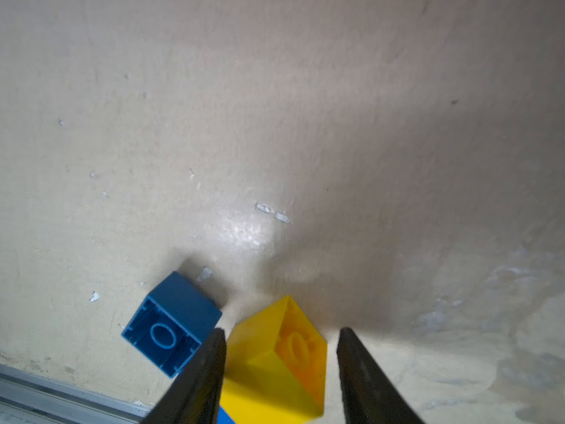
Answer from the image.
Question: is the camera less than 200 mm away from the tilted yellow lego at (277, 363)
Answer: yes

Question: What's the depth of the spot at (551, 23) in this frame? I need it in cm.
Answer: around 6.8 cm

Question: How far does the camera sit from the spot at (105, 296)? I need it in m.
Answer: around 0.143 m

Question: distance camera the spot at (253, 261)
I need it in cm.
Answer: around 11.3 cm

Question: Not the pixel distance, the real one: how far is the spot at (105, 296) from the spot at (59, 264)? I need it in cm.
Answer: around 3.4 cm

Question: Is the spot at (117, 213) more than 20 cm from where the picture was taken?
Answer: no

